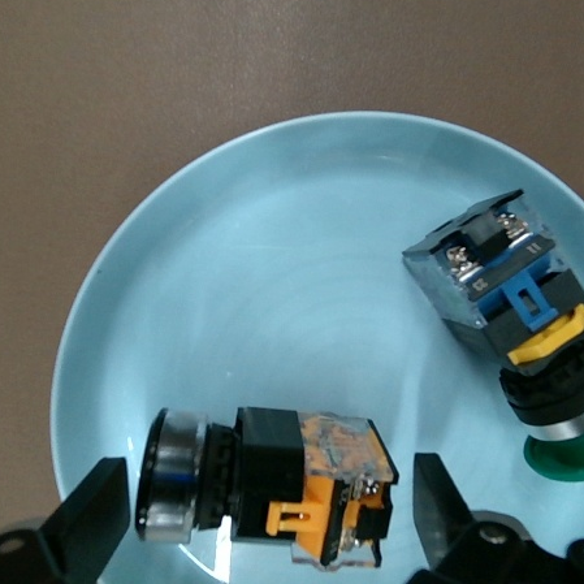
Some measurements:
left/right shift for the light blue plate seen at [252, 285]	Left by 0.6cm.
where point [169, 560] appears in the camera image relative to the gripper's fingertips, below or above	Below.
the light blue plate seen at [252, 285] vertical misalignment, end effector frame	Up by 5.9cm.
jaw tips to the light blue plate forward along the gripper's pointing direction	0.5cm.
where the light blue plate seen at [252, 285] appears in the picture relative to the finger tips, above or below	Above.
